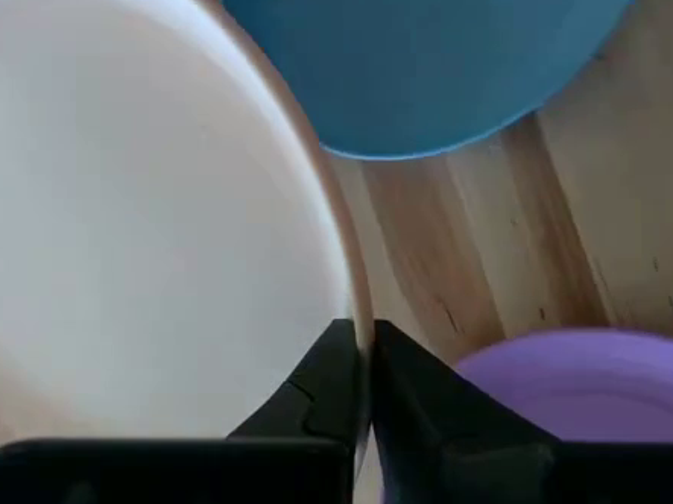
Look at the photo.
the spot at (369, 49) depth - 25.1 cm
the spot at (489, 97) / the spot at (351, 427) distance - 19.1 cm
3D distance between the spot at (25, 316) and the spot at (252, 246) - 8.9 cm
the spot at (489, 97) depth (from camera) - 21.8 cm
the spot at (383, 31) behind the spot at (69, 406) (depth) - 9.5 cm
nearer of the spot at (252, 246) and the spot at (351, 427) - the spot at (351, 427)
the spot at (25, 316) distance to camera - 15.2 cm
